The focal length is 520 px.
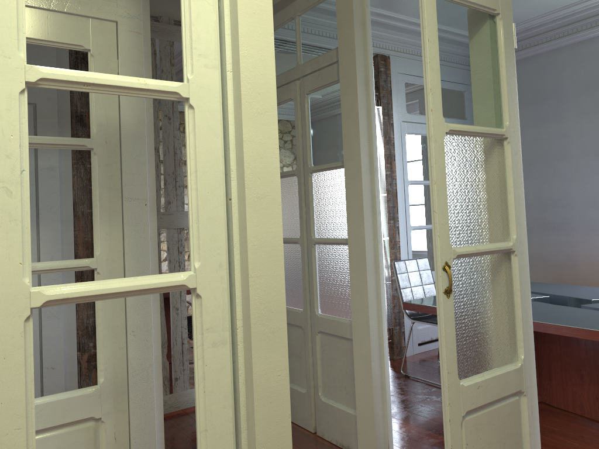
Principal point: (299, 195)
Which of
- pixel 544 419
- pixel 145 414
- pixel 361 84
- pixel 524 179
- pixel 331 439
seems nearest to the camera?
pixel 145 414

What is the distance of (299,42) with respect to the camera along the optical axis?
3225 mm

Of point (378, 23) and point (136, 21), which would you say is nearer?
point (136, 21)

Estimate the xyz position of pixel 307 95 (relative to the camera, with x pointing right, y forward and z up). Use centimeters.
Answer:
(5, 316, 61)

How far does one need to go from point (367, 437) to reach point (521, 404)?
0.94 metres

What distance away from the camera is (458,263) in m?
1.79

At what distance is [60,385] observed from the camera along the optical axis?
10.3 feet

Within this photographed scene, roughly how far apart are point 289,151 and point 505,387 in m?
1.93

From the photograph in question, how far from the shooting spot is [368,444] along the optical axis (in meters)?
2.61

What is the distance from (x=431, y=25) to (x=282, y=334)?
3.80 ft

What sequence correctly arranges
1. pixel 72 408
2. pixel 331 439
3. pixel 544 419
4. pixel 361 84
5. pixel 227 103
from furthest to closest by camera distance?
1. pixel 544 419
2. pixel 331 439
3. pixel 361 84
4. pixel 72 408
5. pixel 227 103

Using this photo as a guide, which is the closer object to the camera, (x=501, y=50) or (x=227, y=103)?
(x=227, y=103)

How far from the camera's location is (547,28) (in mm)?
4790

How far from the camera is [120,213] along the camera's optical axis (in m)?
1.93

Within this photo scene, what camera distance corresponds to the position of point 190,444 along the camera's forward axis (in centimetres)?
307

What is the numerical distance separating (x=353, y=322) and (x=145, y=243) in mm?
1227

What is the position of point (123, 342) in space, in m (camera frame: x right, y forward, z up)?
(-0.65, 1.91, -0.54)

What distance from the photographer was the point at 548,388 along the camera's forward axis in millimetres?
3418

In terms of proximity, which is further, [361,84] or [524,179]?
[524,179]

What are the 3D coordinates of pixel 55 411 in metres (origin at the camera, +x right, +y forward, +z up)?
(-0.83, 1.77, -0.74)

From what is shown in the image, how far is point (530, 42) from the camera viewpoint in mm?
4974

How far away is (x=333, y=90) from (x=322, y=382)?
1720mm

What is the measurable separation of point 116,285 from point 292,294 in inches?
91.2
